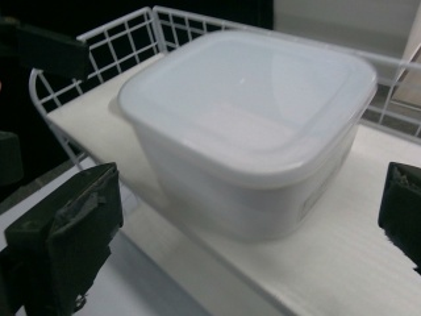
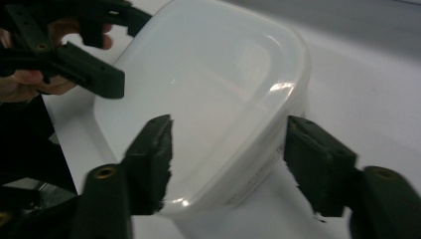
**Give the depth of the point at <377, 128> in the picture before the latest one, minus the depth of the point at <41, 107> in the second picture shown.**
-0.170 m

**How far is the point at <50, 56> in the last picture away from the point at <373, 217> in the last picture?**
0.177 m

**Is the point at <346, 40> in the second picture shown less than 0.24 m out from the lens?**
yes

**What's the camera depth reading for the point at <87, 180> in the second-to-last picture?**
0.079 m

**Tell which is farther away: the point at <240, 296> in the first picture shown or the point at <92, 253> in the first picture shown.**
the point at <240, 296> in the first picture shown

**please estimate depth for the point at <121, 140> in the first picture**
0.244 m

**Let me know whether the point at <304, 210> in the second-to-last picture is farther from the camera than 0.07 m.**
yes

